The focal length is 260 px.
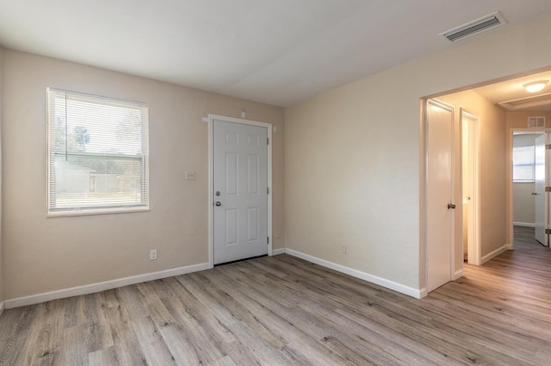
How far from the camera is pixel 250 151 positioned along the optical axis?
4.30m

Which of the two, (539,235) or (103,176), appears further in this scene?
(539,235)

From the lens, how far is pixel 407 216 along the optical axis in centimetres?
294

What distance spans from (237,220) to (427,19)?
3.38 m

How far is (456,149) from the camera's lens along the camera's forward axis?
11.2 feet

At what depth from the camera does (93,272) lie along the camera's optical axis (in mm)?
3032

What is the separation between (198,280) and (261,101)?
9.52 ft

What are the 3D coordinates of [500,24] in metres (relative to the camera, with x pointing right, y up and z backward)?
(1.86, 1.31, -2.14)

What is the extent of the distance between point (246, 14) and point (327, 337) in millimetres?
2702

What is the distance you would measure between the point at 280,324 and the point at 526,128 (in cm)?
558

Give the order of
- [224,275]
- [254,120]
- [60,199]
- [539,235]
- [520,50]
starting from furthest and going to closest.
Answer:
[539,235]
[254,120]
[224,275]
[60,199]
[520,50]

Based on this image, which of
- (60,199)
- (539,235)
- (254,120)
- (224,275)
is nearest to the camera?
(60,199)

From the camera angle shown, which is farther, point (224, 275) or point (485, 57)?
point (224, 275)

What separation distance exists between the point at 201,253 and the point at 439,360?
2987 millimetres

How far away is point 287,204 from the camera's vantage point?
15.4ft

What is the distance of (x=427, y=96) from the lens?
9.11 feet

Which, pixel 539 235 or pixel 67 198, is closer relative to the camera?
pixel 67 198

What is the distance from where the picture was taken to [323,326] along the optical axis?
2304mm

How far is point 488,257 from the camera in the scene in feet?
13.5

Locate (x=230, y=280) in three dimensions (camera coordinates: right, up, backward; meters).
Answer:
(-0.59, -1.27, -3.40)

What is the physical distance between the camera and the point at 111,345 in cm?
206

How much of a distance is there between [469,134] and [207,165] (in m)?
4.02

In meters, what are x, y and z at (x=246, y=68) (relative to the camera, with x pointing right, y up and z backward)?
(-0.35, 1.36, -3.07)
